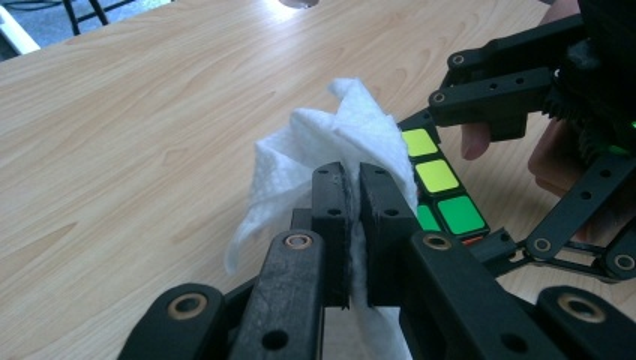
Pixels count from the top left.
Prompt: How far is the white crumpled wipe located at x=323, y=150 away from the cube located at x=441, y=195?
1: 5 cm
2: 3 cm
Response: 1: 5 cm

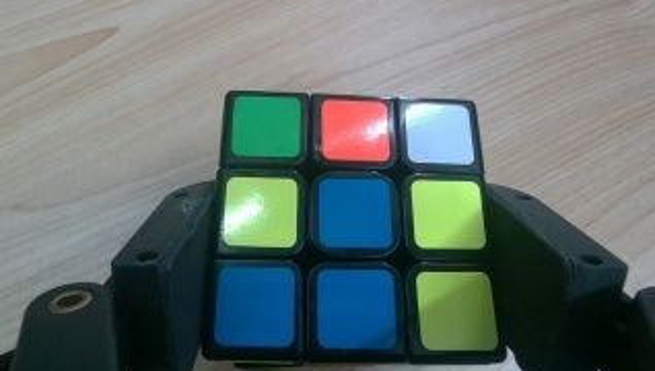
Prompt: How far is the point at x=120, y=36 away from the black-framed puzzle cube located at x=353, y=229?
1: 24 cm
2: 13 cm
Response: 2: 13 cm

